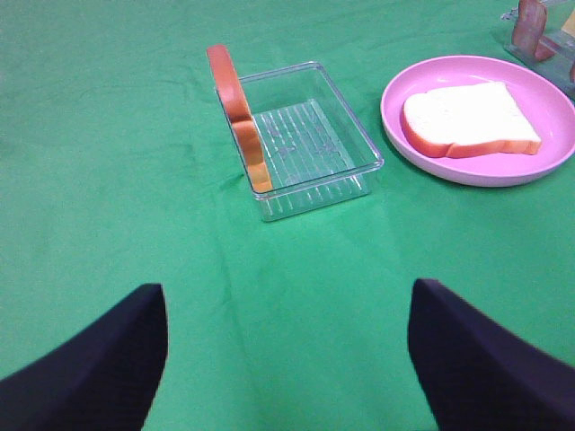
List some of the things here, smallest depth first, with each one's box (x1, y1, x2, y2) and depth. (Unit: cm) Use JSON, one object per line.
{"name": "bread slice", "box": [402, 82, 542, 158], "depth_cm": 49.7}
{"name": "clear plastic container", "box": [240, 62, 384, 221], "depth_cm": 50.7}
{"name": "pink plate", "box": [381, 56, 575, 187], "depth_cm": 51.2}
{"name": "clear plastic container", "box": [501, 0, 575, 101], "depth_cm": 57.4}

